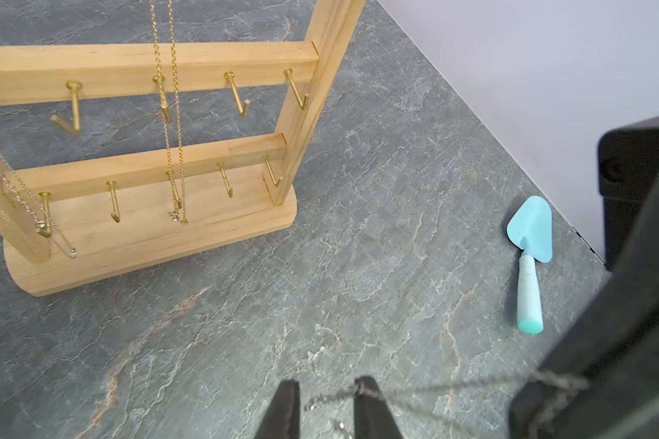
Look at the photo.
Checking alignment with the free gold hook at [72, 85]: does the arm go left or right? left
What distance separates the free gold hook at [72, 85] from the camera? Report lengths in inches. Digits only. 6.7
how far up or down should you move the gripper, in its own frame, to line up on the free gold hook at [72, 85]? Report lengths in inches. 2.5 up
